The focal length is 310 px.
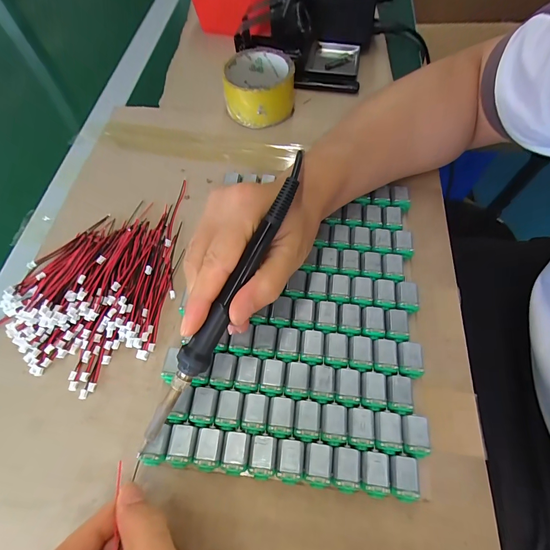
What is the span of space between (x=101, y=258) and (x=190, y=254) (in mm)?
132

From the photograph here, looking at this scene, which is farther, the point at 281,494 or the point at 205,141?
the point at 205,141

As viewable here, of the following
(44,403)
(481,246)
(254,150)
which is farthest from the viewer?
(481,246)

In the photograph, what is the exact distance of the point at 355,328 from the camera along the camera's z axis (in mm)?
257

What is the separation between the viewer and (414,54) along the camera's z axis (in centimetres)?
49.2

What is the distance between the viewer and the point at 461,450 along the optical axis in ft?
0.76

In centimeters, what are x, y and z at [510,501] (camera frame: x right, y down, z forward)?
(26.4, 25.5, 35.3)

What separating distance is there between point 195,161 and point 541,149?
34.4 centimetres

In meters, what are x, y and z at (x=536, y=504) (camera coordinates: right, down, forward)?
(0.286, 0.250, 0.344)

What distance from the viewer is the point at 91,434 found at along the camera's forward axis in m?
0.24

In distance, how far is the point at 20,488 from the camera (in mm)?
224

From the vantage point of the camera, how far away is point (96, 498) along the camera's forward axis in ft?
0.72

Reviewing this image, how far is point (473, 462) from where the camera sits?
0.23 metres

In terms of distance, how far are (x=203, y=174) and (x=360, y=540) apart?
353mm

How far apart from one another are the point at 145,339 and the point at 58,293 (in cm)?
8.3

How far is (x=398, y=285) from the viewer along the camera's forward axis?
27.6 cm

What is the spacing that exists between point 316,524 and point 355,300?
6.42 inches

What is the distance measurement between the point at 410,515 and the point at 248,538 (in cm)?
11.1

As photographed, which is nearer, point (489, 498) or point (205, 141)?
point (489, 498)

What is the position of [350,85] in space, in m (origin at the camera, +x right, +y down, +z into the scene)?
(0.099, -0.249, 0.414)

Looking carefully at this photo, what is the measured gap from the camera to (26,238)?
31.9cm

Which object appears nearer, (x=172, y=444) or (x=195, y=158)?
(x=172, y=444)

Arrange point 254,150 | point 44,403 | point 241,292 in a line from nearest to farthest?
point 241,292 < point 44,403 < point 254,150
